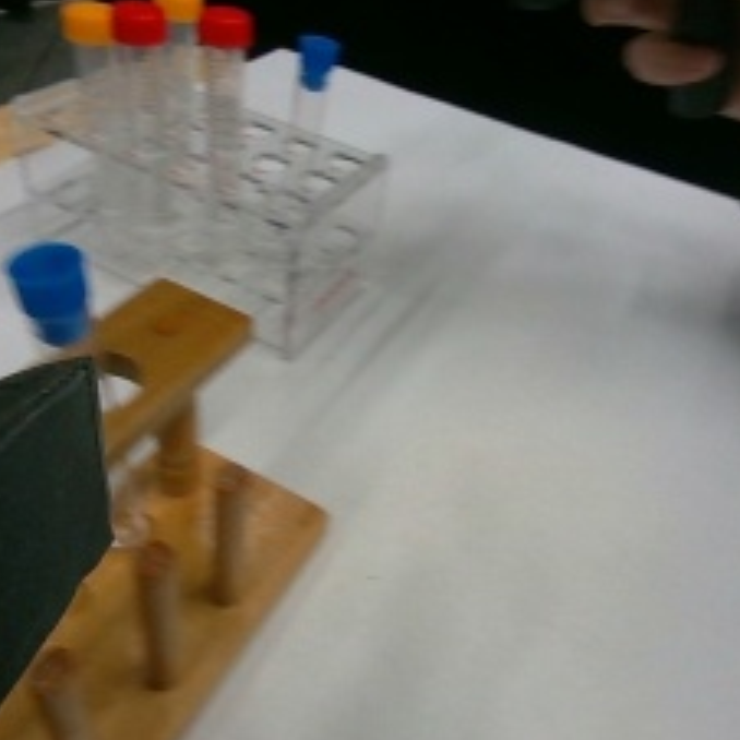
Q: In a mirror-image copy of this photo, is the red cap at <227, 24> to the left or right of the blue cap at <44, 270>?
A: Left.
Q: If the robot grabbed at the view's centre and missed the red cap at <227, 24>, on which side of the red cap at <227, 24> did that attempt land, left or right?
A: Right.
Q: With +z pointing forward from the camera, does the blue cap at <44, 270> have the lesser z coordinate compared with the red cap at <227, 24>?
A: Yes.
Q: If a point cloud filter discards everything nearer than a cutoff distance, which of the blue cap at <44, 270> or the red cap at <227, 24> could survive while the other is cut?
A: The red cap.
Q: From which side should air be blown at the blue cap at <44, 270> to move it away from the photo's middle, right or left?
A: Right.
